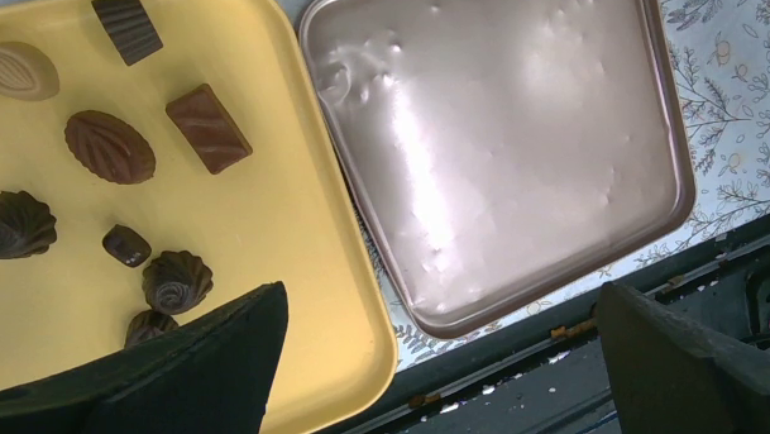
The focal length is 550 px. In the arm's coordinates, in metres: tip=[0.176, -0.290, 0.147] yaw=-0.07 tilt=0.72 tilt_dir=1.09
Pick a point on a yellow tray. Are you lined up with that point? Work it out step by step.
Yellow tray: pixel (19, 318)
Spot straight below the gripper: (358, 211)
Error right in the picture ≈ -0.152 m
Error up in the picture ≈ -0.040 m
Picture right, in the arm's axes = (cos(yaw), sin(yaw)) = (cos(-0.07), sin(-0.07)) = (0.998, -0.070)
Picture up, in the arm's axes = (-sin(yaw), cos(yaw)) = (0.070, 0.998)
Move = error right * picture right + error up * picture up = -0.152 * (0.998, -0.070) + (-0.040) * (0.070, 0.998) = (-0.154, -0.029) m
Target = tip + move = (0.176, -0.290) + (-0.154, -0.029) = (0.022, -0.319) m
Length of the move = sqrt((-0.154)^2 + (-0.029)^2) = 0.157 m
Lined up (within 0.02 m)? 0.157 >= 0.02, so no
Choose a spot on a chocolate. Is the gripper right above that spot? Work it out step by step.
Chocolate: pixel (202, 119)
Spot straight below the gripper: (358, 211)
Error right in the picture ≈ -0.067 m
Error up in the picture ≈ 0.046 m
Picture right, in the arm's axes = (cos(yaw), sin(yaw)) = (cos(-0.07), sin(-0.07)) = (0.998, -0.070)
Picture up, in the arm's axes = (-sin(yaw), cos(yaw)) = (0.070, 0.998)
Move = error right * picture right + error up * picture up = -0.067 * (0.998, -0.070) + 0.046 * (0.070, 0.998) = (-0.064, 0.051) m
Target = tip + move = (0.176, -0.290) + (-0.064, 0.051) = (0.112, -0.239) m
Length of the move = sqrt((-0.064)^2 + 0.051^2) = 0.082 m
Lined up (within 0.02 m)? 0.082 >= 0.02, so no
